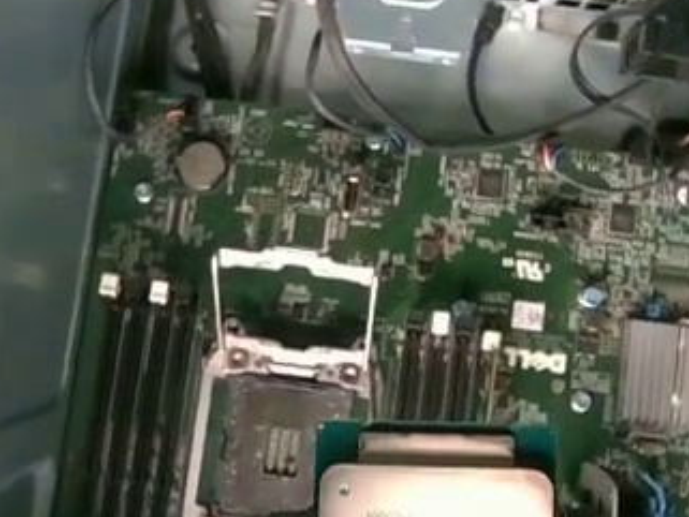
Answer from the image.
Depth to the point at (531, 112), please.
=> around 373 mm
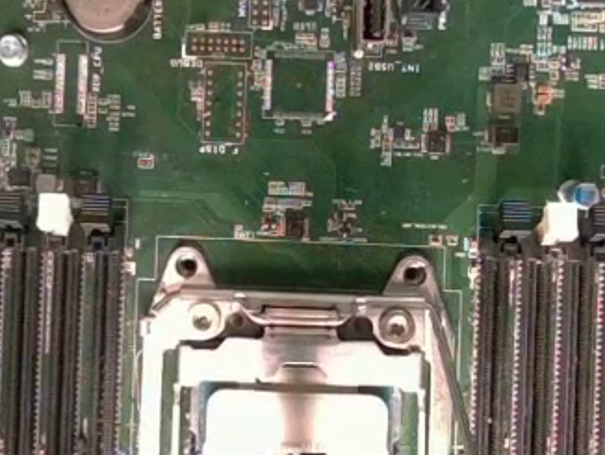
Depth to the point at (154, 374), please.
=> around 181 mm
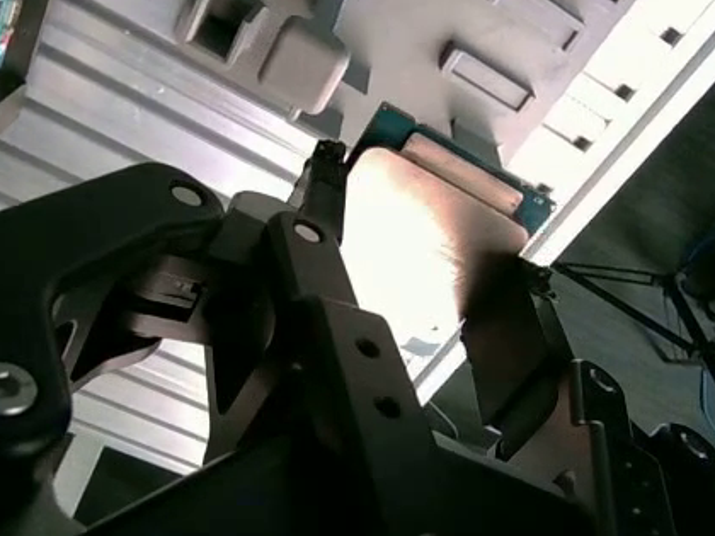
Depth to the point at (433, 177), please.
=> around 138 mm
